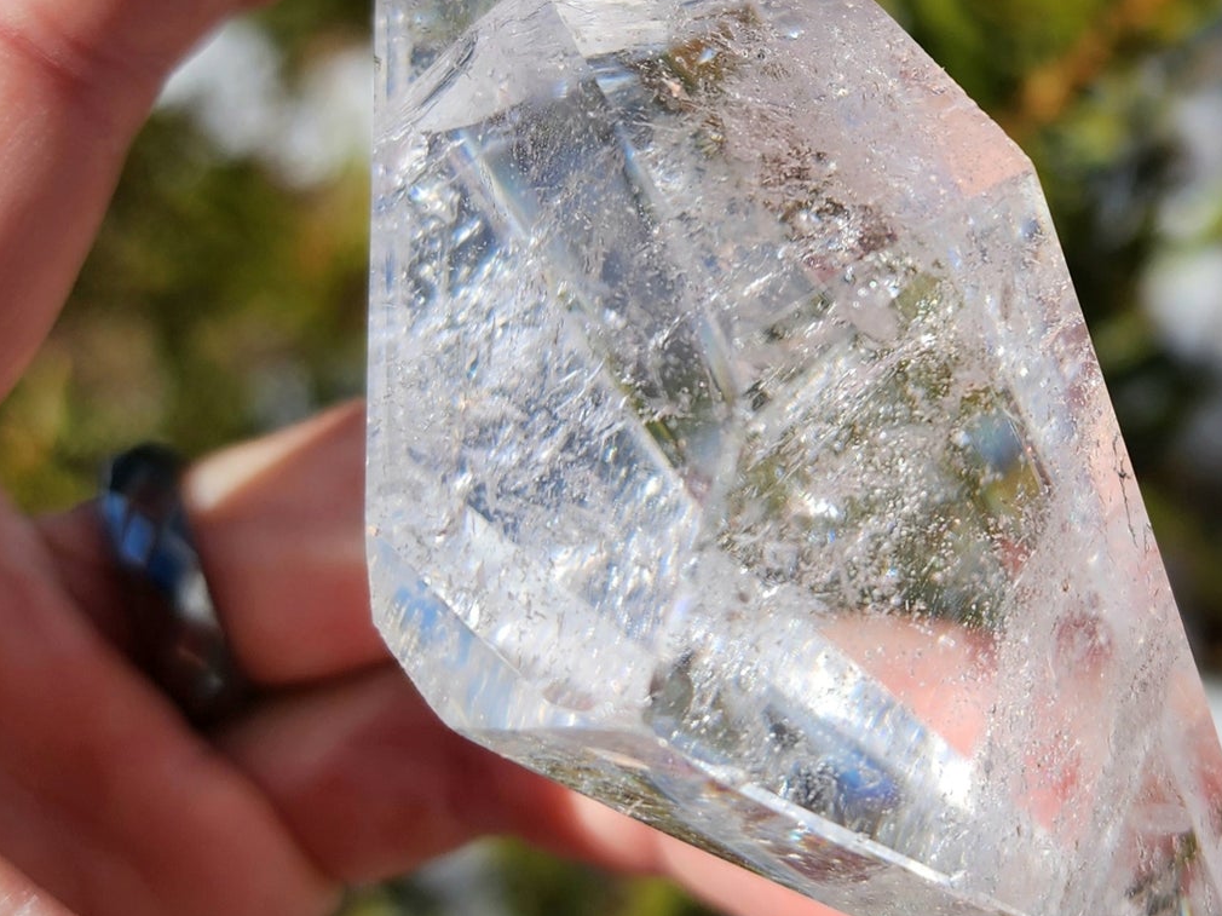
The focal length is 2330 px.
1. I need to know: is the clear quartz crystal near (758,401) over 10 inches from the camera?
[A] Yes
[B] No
B
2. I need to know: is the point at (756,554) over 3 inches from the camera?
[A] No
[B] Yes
B
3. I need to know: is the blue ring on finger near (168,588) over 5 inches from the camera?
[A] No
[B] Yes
B
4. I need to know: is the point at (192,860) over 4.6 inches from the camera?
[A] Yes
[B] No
A
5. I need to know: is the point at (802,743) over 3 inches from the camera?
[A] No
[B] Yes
B
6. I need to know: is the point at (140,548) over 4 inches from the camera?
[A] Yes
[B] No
A
